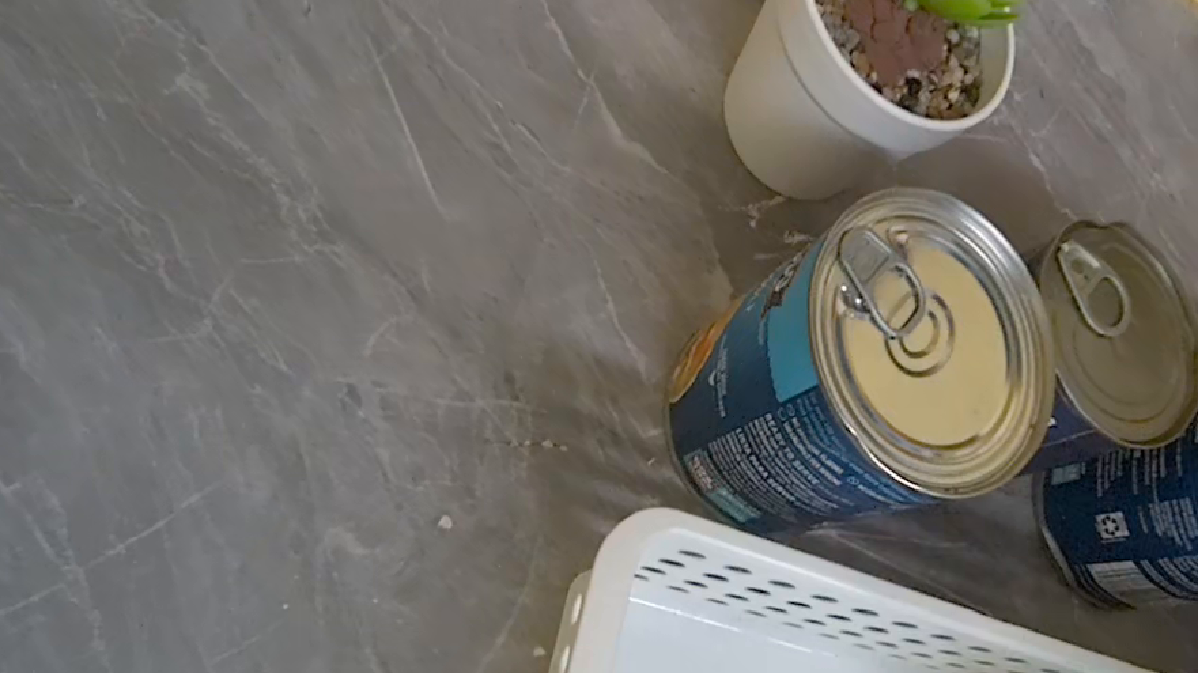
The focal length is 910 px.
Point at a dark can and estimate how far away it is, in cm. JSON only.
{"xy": [1126, 346], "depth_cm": 30.3}
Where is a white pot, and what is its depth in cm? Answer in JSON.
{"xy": [809, 125], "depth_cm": 33.2}
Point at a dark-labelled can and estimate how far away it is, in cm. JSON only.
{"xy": [864, 386], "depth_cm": 25.0}
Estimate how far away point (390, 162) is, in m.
0.32
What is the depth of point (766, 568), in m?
0.26
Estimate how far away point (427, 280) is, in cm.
31.3
